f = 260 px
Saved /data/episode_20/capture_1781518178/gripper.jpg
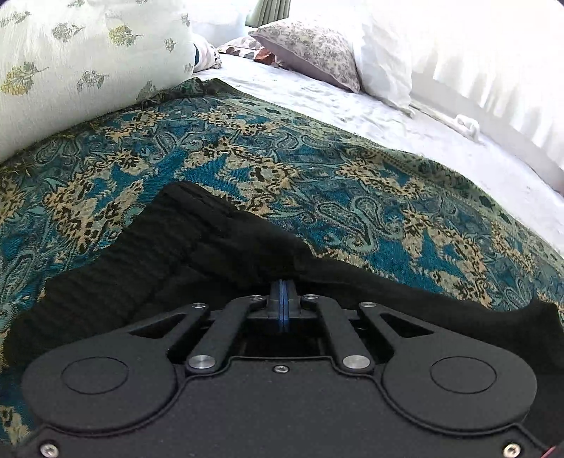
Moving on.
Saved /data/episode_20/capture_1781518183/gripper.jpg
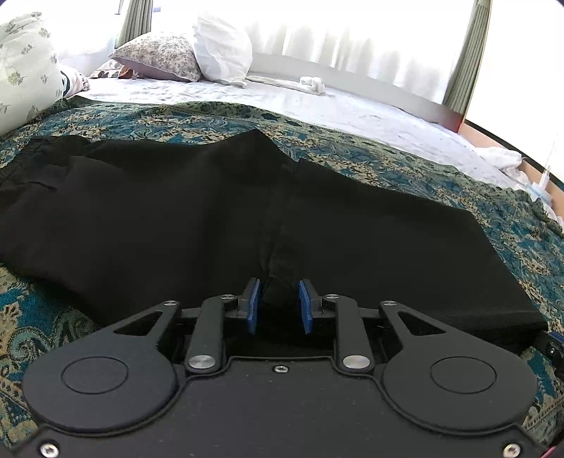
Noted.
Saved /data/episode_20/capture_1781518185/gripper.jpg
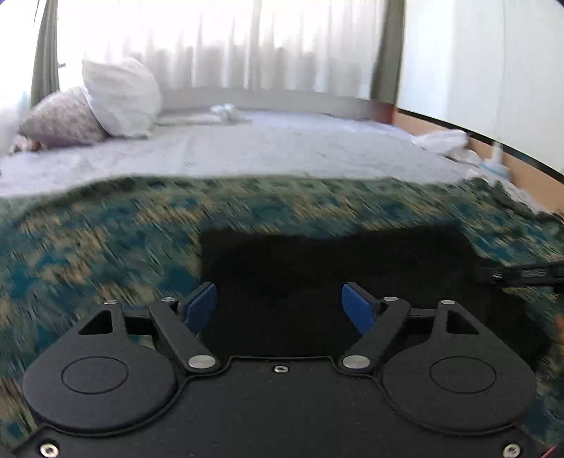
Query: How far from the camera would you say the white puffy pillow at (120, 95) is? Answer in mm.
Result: 732 mm
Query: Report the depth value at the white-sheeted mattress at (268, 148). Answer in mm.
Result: 723 mm
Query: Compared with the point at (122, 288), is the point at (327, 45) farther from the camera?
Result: yes
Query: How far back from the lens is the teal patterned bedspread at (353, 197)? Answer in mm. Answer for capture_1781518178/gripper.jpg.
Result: 259 mm
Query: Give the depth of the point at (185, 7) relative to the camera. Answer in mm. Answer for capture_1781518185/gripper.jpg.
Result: 1058 mm
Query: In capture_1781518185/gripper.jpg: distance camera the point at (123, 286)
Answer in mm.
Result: 229 mm
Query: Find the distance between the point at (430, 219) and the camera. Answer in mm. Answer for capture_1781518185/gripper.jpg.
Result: 421 mm
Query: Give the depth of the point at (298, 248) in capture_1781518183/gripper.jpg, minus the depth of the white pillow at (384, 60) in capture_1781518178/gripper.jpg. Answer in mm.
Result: -459 mm
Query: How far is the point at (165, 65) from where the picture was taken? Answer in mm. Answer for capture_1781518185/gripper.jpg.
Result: 1213 mm
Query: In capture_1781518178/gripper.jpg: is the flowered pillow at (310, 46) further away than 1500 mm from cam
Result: no
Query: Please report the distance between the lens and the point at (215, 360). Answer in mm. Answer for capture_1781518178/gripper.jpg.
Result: 60 mm
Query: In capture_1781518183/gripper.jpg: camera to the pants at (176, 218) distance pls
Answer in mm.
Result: 204 mm
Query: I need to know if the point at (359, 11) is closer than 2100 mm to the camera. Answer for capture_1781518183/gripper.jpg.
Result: yes
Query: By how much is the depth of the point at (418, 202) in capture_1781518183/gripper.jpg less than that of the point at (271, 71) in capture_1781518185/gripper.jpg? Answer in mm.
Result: 1074 mm
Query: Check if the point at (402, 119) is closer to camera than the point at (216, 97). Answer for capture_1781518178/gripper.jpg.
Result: no
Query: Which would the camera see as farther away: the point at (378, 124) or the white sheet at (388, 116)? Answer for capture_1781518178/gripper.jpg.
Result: the white sheet at (388, 116)
